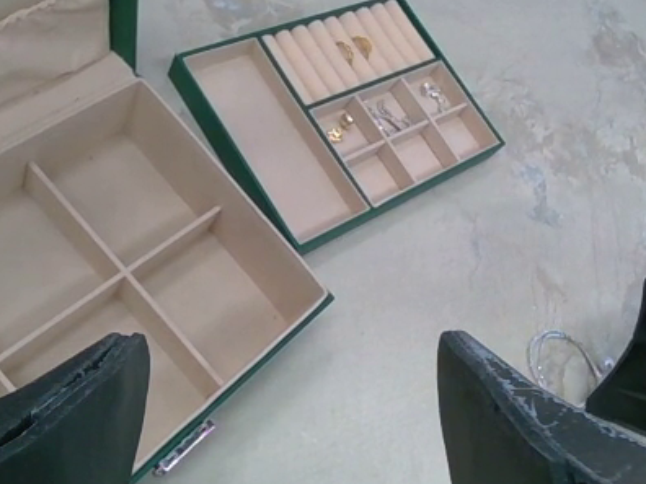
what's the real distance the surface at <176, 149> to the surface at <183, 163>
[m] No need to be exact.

0.01 m

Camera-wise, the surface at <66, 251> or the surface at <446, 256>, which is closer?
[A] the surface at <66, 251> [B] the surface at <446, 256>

A

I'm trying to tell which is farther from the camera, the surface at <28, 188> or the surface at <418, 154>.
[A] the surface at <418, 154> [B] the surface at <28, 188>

A

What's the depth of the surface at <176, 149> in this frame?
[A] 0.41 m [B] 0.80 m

A

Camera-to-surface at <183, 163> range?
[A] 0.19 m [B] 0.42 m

B

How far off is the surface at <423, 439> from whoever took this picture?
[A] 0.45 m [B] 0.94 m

A

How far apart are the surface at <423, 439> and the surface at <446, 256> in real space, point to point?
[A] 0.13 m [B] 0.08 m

A

